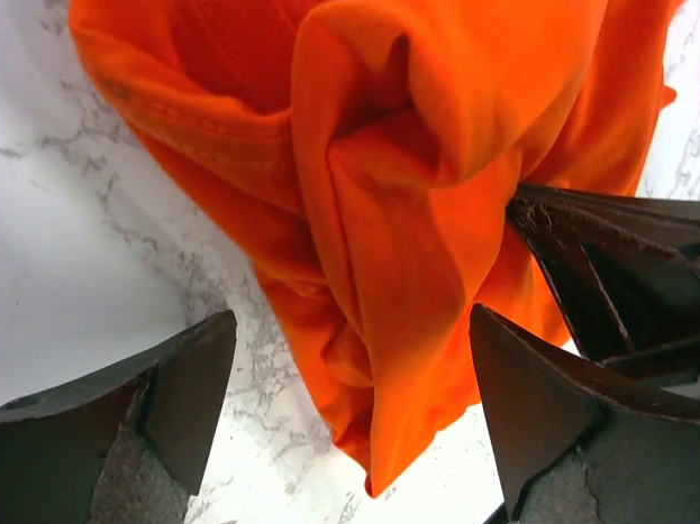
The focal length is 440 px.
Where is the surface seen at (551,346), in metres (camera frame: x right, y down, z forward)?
(0.049, 0.021, 0.107)

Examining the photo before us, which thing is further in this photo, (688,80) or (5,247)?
(688,80)

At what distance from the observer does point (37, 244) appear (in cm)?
11.3

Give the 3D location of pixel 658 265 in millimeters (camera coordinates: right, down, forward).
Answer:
(101, 1, 142)

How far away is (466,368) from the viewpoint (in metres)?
0.197

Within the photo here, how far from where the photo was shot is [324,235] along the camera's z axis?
0.113m

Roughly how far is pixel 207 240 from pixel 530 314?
15.4cm

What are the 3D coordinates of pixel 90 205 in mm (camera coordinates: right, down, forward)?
(-69, -15, 116)

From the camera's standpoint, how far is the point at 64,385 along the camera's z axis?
85 millimetres

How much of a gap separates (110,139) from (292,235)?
5.3cm

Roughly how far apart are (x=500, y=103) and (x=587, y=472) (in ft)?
0.240

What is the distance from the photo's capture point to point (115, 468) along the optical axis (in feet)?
0.249

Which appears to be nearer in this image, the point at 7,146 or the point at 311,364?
the point at 7,146

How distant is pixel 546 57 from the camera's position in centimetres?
10.3

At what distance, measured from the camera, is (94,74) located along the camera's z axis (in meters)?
0.093

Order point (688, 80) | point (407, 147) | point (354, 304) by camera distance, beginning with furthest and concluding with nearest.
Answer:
point (688, 80), point (354, 304), point (407, 147)

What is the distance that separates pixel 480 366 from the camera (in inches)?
5.31

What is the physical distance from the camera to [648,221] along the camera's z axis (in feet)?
0.477

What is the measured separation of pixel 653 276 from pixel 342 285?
107mm

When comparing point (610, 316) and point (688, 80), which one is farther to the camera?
point (688, 80)

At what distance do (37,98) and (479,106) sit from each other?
10.0cm

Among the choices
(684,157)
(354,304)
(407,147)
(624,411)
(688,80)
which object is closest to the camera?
(624,411)
